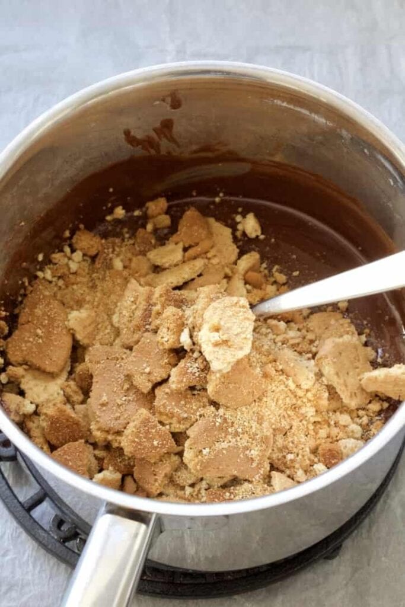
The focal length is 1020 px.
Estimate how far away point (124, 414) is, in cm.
42.2
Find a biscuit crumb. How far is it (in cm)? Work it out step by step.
Location: (226, 332)
Opposite edges: (217, 370), (235, 297)
Apparent size = sqrt((235 - 217)**2 + (370 - 297)**2) = 75 px
Real size ~ 3.1 cm
Distance = focal length * real size / apparent size = 1020 * 3.1 / 75 = 42.2 cm
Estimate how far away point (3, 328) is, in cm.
45.0
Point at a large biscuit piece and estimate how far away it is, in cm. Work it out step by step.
Location: (112, 389)
Opposite edges: (104, 346), (121, 431)
Apparent size = sqrt((121 - 104)**2 + (431 - 346)**2) = 87 px
Real size ~ 3.6 cm
Distance = focal length * real size / apparent size = 1020 * 3.6 / 87 = 42.2 cm
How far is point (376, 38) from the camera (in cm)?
57.2
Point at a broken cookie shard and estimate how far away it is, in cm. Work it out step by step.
Location: (41, 334)
Opposite edges: (40, 370), (41, 284)
Apparent size = sqrt((41 - 40)**2 + (370 - 284)**2) = 86 px
Real size ~ 3.8 cm
Distance = focal length * real size / apparent size = 1020 * 3.8 / 86 = 45.1 cm
